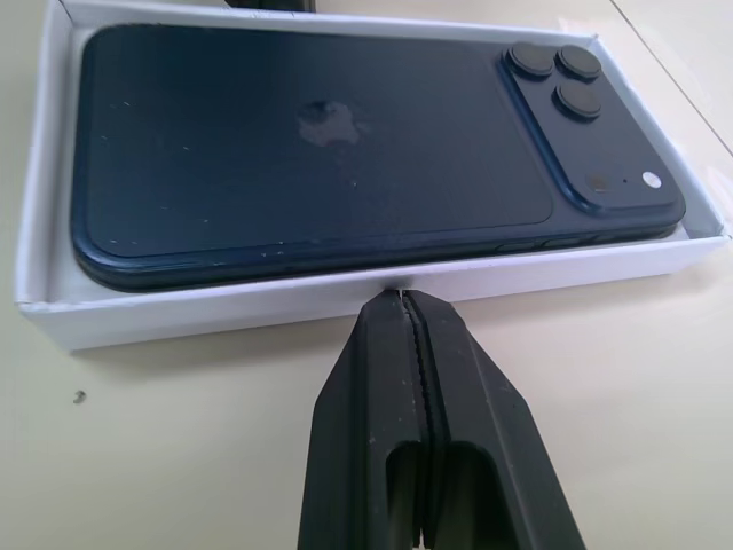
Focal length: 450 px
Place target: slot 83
Query: Depth to the spot at pixel (381, 252), please. Tell me briefly.
Result: 3.9 inches, roughly.
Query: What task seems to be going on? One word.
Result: Packing
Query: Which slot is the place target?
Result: The place target is slot 83.
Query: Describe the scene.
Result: A dark blue phone lies back-up in an open white box on a pale surface. A black two-fingered gripper reaches in from the bottom, with its tips together near the box's edge. Another dark object is partly visible at the top edge.
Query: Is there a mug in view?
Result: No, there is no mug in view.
